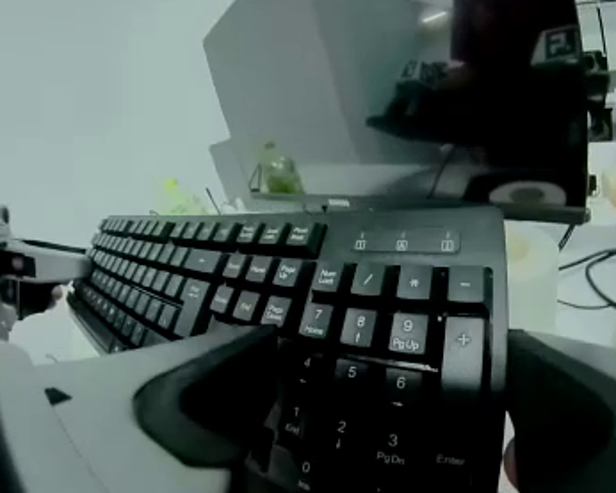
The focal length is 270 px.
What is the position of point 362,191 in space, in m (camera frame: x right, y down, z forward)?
(0.069, -0.072, 0.343)

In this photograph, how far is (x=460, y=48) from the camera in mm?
158

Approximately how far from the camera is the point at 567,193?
15.2cm

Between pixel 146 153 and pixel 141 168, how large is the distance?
89 mm

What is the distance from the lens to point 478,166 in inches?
8.06

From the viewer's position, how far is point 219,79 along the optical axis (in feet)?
1.612

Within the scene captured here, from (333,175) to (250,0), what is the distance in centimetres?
29.9

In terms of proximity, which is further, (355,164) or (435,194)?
(355,164)

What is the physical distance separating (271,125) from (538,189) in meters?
0.396

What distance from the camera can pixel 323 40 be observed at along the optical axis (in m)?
0.258

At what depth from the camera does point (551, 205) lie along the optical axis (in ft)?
0.547

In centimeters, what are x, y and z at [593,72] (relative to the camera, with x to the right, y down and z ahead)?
(223.8, -138.0, 106.7)

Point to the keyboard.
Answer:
(264, 255)

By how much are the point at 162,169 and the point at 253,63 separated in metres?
1.349

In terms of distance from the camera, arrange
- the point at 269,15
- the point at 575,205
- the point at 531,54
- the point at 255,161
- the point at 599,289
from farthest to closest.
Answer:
the point at 255,161 → the point at 269,15 → the point at 599,289 → the point at 575,205 → the point at 531,54

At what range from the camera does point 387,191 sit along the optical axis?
31.1cm

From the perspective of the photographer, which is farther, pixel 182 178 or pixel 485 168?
pixel 182 178

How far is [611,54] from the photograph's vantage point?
1.145m
